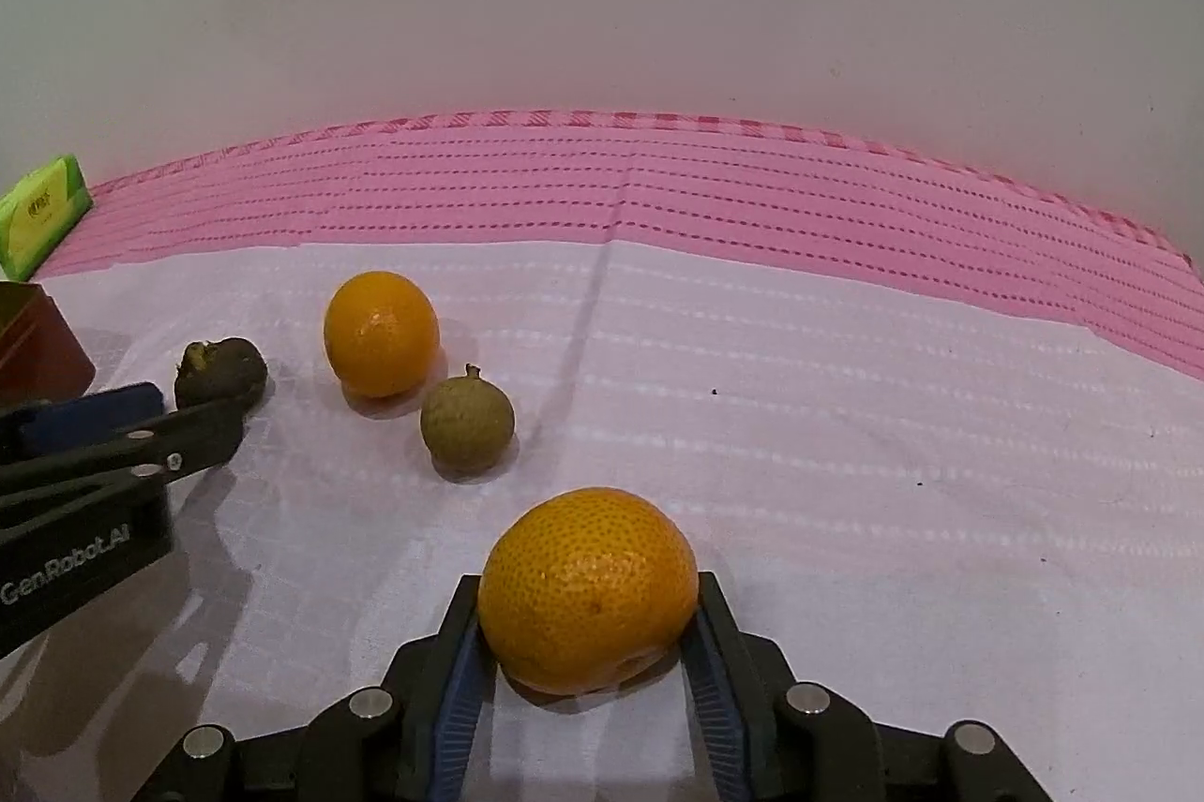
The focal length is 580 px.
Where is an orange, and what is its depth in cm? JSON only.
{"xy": [591, 580], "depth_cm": 9.2}
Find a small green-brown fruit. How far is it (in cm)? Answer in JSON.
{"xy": [466, 415], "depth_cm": 14.0}
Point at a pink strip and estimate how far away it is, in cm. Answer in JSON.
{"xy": [716, 186], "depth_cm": 25.2}
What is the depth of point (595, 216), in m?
0.234
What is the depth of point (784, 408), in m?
0.163
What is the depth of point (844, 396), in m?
0.166
